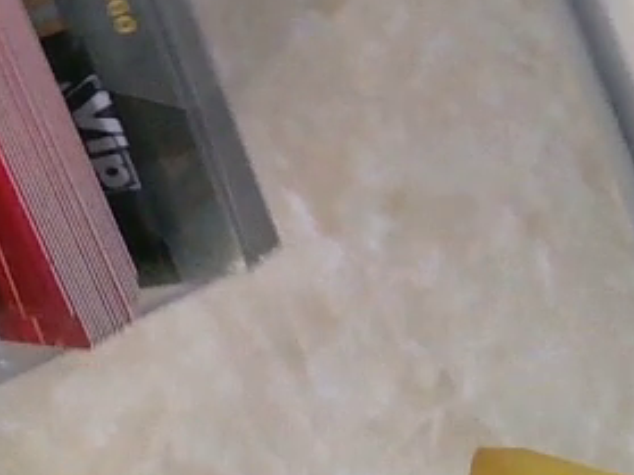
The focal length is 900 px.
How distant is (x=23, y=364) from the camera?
0.725 ft

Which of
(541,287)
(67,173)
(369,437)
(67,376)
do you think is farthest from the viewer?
(541,287)

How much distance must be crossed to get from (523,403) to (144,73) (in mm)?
250

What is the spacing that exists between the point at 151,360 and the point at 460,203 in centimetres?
13.4

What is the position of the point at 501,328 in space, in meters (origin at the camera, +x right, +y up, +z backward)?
(0.072, -0.035, -0.374)

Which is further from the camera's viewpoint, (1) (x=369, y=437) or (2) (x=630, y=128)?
(2) (x=630, y=128)

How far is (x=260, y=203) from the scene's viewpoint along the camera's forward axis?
21.8 centimetres

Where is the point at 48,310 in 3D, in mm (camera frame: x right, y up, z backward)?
(-63, -17, -207)

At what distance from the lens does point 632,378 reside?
423 millimetres

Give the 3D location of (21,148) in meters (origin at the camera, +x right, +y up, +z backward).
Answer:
(-0.065, 0.019, -0.189)

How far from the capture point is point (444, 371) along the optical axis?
0.363m

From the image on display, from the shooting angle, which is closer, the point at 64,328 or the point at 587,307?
the point at 64,328

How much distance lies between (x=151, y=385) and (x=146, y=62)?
0.132 meters

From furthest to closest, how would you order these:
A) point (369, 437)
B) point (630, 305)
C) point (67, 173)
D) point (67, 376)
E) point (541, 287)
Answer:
point (630, 305), point (541, 287), point (369, 437), point (67, 376), point (67, 173)

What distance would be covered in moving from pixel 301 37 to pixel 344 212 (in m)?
0.064

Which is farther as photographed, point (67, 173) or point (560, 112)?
point (560, 112)

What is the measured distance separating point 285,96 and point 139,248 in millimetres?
99

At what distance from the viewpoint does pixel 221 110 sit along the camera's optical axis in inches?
8.15

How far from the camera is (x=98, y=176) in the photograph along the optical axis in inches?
8.47

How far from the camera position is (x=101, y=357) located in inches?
11.13

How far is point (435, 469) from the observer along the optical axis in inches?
14.56

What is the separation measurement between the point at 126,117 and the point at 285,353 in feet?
0.452

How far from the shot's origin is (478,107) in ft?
1.136
